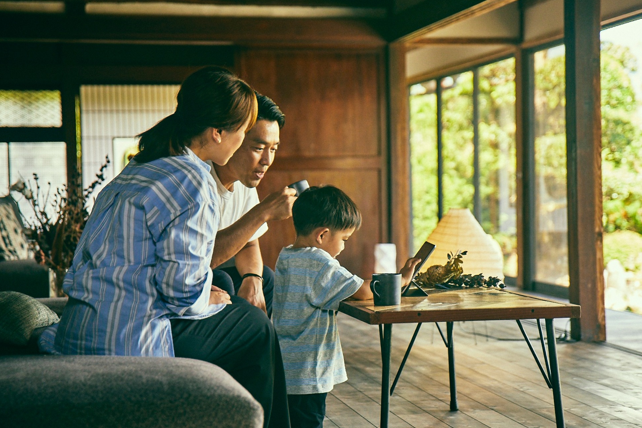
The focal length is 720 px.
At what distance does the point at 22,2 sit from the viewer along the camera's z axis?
5714 mm

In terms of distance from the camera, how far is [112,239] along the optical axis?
1424 mm

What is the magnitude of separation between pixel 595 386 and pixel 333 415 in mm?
1151

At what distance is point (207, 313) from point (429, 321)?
599mm

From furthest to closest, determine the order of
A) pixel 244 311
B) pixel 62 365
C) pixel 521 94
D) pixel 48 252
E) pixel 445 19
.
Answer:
1. pixel 521 94
2. pixel 445 19
3. pixel 48 252
4. pixel 244 311
5. pixel 62 365

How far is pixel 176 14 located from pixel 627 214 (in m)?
3.82

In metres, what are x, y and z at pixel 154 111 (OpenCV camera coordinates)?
(-1.68, -1.03, 7.29)

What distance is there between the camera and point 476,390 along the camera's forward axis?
2.98 meters

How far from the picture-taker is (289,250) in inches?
88.1

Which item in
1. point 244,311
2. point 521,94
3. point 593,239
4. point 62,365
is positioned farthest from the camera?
point 521,94

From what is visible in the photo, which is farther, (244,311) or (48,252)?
(48,252)

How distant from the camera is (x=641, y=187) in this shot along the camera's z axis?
16.8 feet

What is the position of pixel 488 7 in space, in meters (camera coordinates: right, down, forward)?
(1.12, -1.38, 4.78)

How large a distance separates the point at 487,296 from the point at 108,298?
4.10ft

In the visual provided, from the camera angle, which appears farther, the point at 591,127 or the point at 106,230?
the point at 591,127

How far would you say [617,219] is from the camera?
534 centimetres

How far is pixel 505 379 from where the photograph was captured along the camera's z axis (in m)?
3.15

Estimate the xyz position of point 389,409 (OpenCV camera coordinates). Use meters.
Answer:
(0.25, 0.71, 2.59)

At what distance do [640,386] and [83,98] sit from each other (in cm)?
580

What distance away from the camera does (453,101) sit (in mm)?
7391

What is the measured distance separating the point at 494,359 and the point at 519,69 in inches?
133

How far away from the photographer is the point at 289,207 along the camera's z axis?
2.14 metres

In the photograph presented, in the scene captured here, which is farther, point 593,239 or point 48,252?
point 593,239
